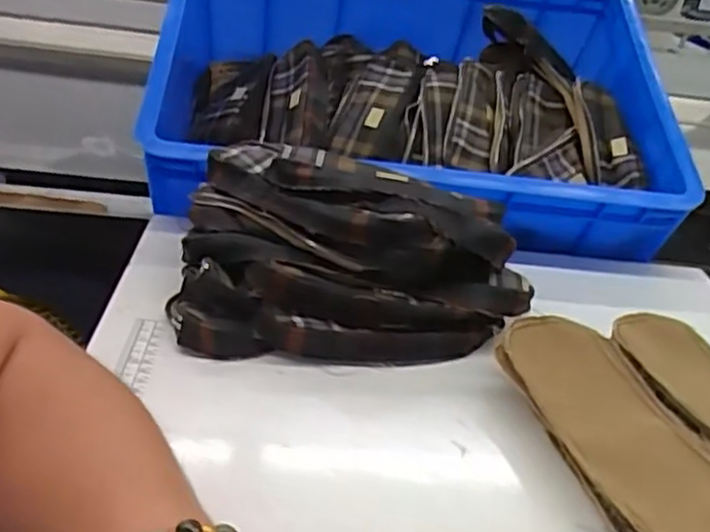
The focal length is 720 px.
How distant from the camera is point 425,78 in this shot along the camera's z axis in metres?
0.779

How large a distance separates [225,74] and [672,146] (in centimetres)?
50.1

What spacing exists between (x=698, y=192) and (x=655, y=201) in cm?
4.6

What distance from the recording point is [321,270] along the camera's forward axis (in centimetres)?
50.7

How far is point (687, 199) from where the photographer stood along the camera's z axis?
65.7 centimetres

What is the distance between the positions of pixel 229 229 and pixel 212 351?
0.304ft

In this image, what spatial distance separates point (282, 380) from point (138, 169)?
428 millimetres

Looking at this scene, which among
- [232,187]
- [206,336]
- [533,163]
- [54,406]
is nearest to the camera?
[54,406]

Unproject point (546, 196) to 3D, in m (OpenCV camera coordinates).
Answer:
(0.174, -0.063, 0.652)

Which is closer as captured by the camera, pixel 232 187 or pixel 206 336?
pixel 206 336

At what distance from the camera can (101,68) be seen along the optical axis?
92.4cm

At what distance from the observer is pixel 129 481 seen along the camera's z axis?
30.6 centimetres

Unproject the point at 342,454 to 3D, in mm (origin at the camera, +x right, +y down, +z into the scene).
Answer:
(-8, 119, 453)

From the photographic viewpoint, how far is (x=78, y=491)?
0.970 ft

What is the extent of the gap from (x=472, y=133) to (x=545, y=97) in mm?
134

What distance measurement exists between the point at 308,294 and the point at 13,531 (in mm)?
237

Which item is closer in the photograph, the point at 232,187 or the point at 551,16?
the point at 232,187

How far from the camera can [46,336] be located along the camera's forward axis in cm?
36.3

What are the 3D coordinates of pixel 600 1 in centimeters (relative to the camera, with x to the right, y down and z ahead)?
(28.7, -31.0, 84.2)

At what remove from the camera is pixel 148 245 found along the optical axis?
0.613 meters

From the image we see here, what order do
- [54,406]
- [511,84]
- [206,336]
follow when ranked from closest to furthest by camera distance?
[54,406]
[206,336]
[511,84]

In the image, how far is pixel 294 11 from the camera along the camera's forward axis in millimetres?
870

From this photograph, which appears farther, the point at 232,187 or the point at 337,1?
the point at 337,1
